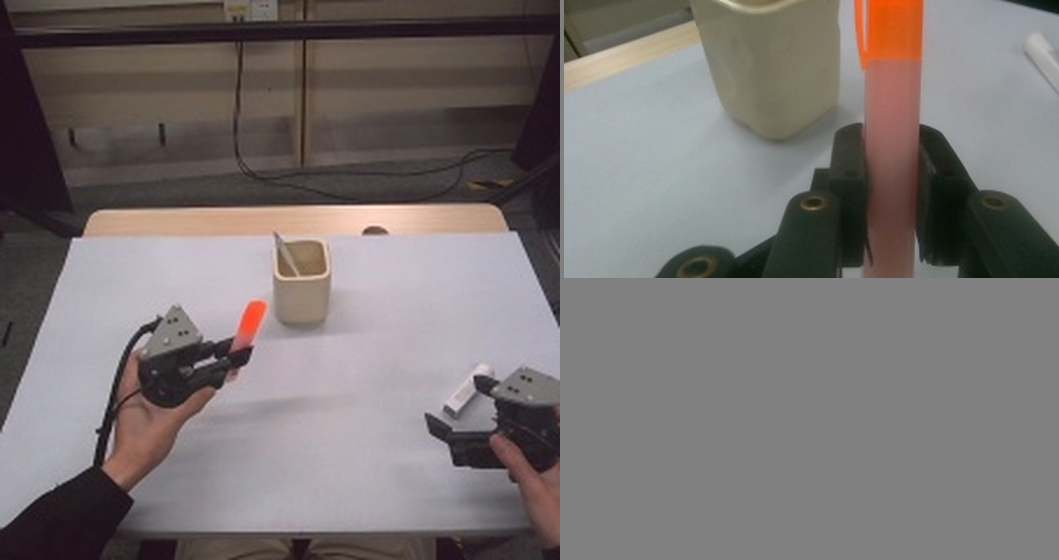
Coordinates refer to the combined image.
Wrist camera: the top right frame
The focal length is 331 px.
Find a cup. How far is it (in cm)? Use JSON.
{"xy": [768, 43], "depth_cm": 19.4}
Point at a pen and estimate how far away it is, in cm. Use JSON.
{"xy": [892, 101], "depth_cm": 8.3}
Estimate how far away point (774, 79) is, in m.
0.212
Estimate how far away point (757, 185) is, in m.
0.227
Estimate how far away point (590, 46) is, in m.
1.248
